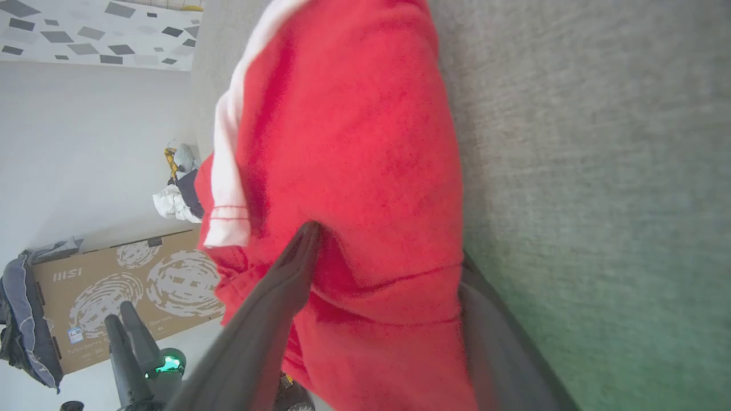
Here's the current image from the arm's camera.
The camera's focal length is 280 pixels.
<question>For this image, determine the depth of the point at column 643, row 382. Report lengths in centimetres. Digits only.</question>
<answer>7.3</answer>
<question>Checking: how far is the point at column 483, row 24 from the point at column 685, row 154, in centimetres? Digits only.</question>
<answer>6.0</answer>
<question>Compared with the point at column 523, row 288, is the point at column 625, row 100 farther from the camera? (Y/N)</question>
<answer>N</answer>
<question>What's the depth of the point at column 483, row 24 in this frame, in centimetres? Digits only.</question>
<answer>8.2</answer>
<question>Is the gap between the camera and the point at column 622, row 199 smaller than 5cm? (Y/N)</question>
<answer>N</answer>
